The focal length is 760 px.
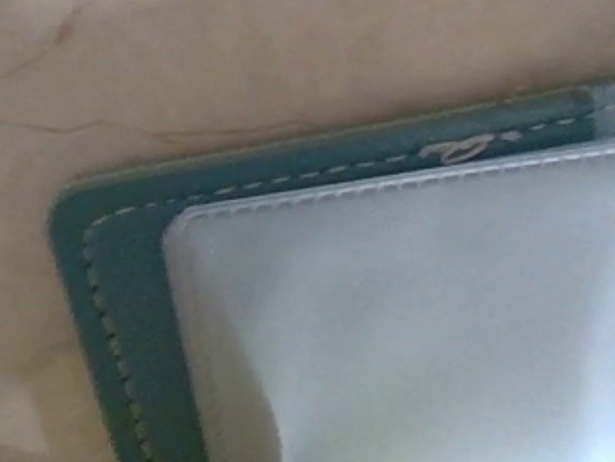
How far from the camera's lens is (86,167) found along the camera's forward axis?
0.257 ft

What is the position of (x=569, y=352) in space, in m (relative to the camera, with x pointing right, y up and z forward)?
(0.031, -0.014, 0.091)

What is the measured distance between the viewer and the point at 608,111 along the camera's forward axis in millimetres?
82

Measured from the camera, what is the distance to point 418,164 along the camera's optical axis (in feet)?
0.263

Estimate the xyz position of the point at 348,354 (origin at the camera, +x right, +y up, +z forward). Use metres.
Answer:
(0.005, -0.014, 0.087)

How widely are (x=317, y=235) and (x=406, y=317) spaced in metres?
0.015

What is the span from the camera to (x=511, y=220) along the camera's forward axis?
0.273 feet

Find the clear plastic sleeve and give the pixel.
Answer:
[451, 329]

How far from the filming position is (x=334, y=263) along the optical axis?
0.082 meters

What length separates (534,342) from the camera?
0.090 m

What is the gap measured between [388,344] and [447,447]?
0.017 m

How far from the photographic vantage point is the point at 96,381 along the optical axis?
87 millimetres

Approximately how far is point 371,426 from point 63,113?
50 mm

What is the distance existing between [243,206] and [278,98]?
12 mm

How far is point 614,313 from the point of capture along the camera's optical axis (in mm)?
90
